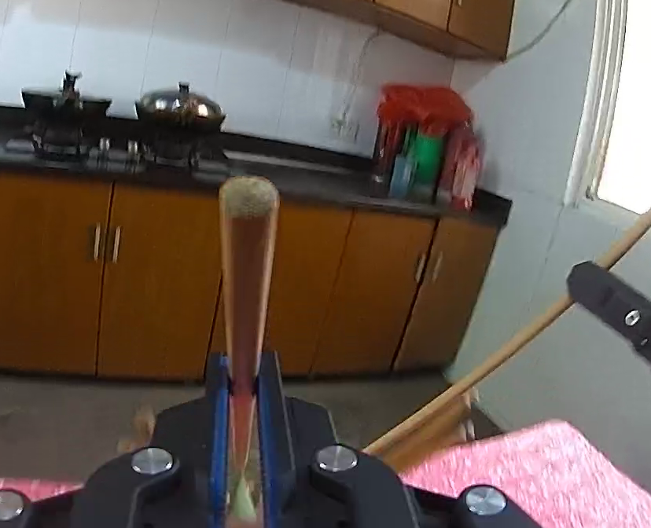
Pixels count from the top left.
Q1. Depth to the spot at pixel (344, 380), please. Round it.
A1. About 195 cm

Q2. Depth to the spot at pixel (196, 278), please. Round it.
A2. About 146 cm

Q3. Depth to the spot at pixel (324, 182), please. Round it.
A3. About 174 cm

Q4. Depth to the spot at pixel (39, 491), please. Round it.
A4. About 37 cm

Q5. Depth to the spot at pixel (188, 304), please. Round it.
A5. About 148 cm

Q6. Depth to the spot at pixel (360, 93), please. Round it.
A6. About 208 cm

